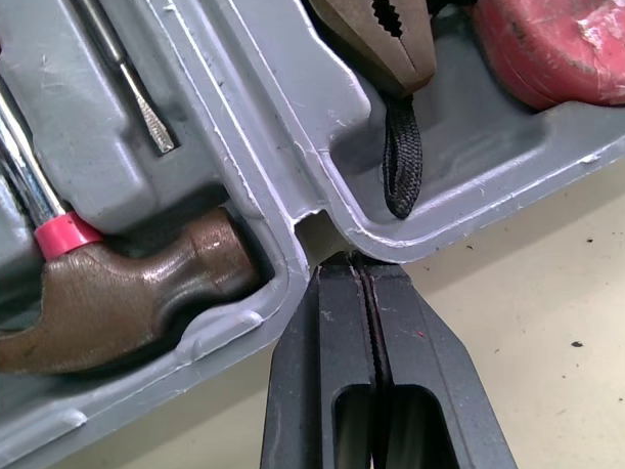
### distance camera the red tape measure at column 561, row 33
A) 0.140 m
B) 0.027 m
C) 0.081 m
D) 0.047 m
C) 0.081 m

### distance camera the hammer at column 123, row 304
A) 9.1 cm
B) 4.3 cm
A) 9.1 cm

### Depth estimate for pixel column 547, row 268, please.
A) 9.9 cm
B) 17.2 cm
A) 9.9 cm

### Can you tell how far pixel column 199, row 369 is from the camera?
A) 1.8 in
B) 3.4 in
B) 3.4 in

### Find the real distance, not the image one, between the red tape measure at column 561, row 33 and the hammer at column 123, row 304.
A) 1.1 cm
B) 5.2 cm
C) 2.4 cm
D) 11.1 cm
D) 11.1 cm

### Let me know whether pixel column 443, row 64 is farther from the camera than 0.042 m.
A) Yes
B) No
A) Yes

